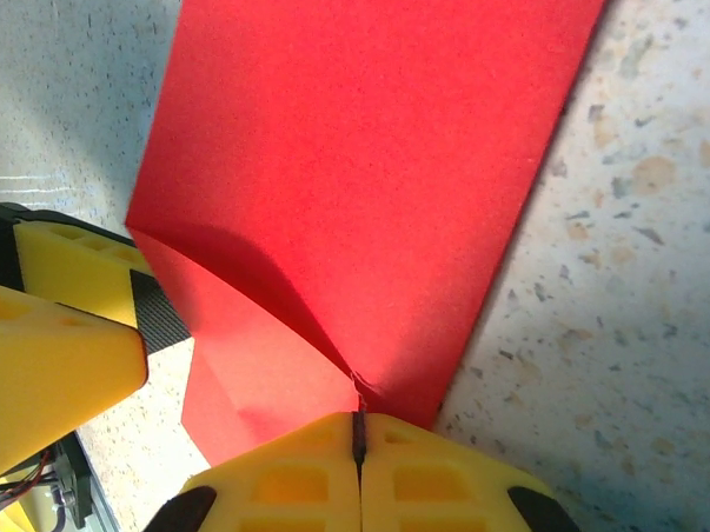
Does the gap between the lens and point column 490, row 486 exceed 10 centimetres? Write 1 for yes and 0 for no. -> 0
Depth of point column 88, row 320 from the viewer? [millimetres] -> It's about 106 millimetres away.
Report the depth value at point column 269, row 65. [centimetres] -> I'd say 10.3 centimetres.
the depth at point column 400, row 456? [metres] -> I'd estimate 0.072 metres.
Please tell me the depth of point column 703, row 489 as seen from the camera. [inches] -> About 2.3 inches from the camera.
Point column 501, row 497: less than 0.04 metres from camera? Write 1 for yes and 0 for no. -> 0
